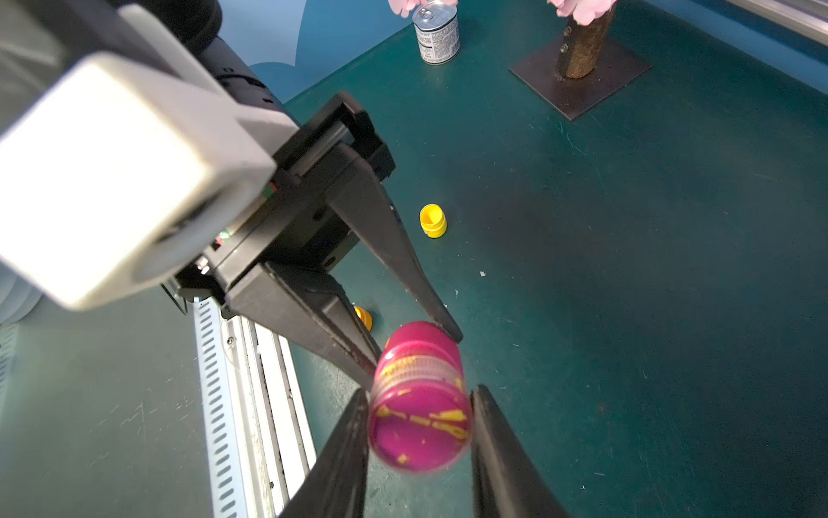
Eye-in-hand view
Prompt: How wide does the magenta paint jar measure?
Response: 2.8 cm

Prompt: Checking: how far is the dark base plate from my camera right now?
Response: 43.0 cm

